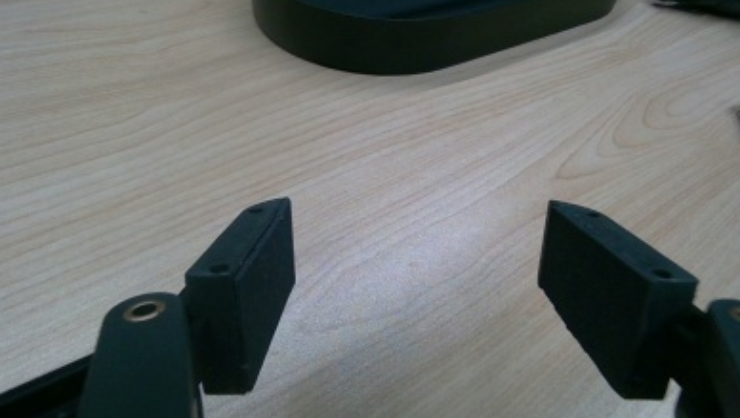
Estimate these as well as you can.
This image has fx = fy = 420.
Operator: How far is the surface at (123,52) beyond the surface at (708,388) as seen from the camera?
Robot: approximately 15.8 centimeters
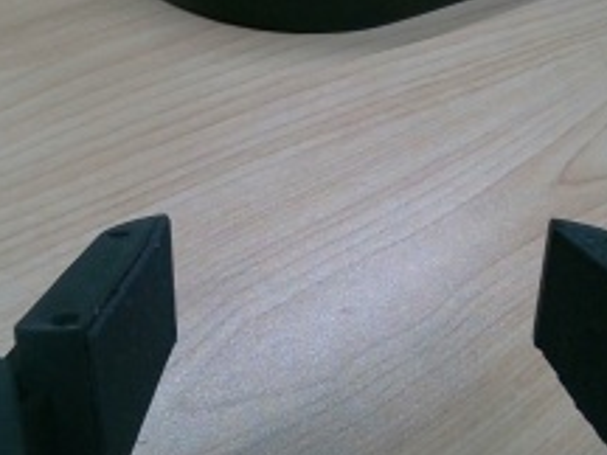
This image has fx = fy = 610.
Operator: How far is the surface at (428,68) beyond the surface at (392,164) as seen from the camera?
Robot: approximately 3.4 centimeters
